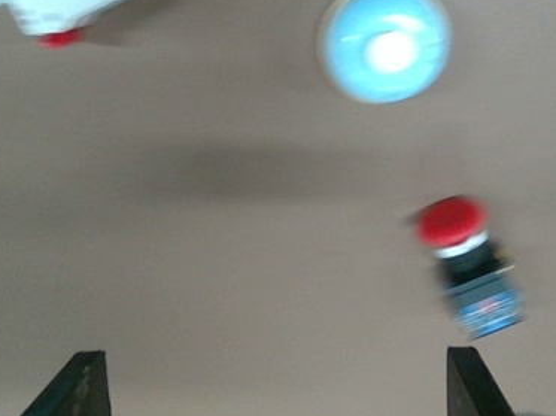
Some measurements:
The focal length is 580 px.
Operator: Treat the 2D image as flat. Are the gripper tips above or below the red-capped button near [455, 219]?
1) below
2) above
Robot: 1)
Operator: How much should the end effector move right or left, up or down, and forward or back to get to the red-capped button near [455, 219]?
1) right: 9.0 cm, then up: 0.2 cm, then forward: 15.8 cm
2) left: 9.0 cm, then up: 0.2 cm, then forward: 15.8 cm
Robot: 1)
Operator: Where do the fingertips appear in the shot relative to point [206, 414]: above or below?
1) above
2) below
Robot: 1)
